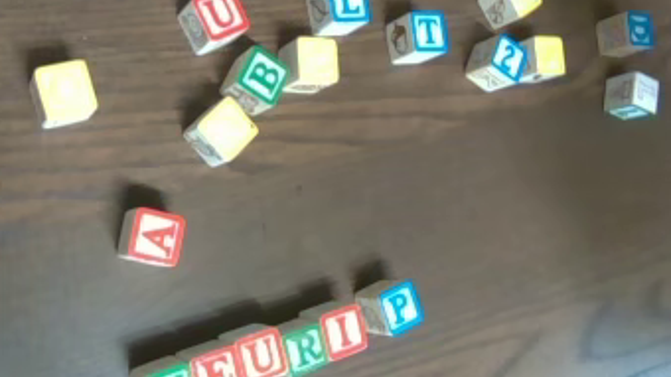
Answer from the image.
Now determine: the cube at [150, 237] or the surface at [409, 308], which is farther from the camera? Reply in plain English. It would be the surface at [409, 308].
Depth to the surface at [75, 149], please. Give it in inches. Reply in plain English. About 14.7 inches.
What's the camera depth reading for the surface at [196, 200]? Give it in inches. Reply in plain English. 16.2 inches, roughly.
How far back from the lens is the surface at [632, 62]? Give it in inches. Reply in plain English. It's about 25.6 inches away.
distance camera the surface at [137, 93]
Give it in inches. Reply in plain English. Estimated at 15.7 inches.
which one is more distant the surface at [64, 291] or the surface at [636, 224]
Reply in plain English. I'd go with the surface at [636, 224].
